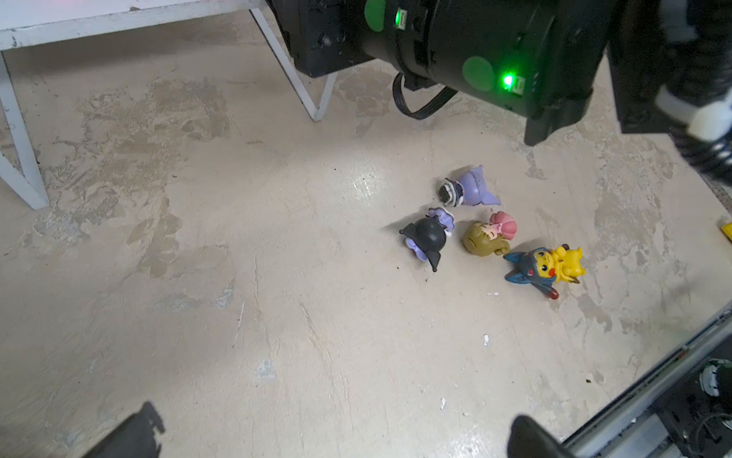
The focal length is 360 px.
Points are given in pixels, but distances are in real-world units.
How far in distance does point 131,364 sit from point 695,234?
2.390 ft

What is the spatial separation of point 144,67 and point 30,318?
0.263 m

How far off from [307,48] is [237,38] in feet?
1.032

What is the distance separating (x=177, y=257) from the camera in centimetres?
31.5

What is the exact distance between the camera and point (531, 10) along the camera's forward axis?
0.131 meters

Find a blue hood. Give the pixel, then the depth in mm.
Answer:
(549, 265), 405 mm

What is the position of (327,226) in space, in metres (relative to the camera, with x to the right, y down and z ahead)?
(-0.043, -0.003, 0.377)

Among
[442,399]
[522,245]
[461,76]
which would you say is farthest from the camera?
[522,245]

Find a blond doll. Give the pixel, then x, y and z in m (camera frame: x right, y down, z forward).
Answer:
(487, 235), at (0.127, 0.007, 0.397)

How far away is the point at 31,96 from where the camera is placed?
1.071 ft

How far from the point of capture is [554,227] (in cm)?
48.2

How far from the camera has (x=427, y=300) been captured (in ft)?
1.253

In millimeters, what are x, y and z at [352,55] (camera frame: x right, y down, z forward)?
(-9, -92, 205)

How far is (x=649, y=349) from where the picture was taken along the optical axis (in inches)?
17.84

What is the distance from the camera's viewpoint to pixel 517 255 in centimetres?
43.2

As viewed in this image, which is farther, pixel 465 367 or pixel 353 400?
pixel 465 367

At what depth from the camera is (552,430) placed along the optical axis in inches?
14.63

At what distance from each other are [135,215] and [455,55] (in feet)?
1.002

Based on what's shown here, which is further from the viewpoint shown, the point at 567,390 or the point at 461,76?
the point at 567,390
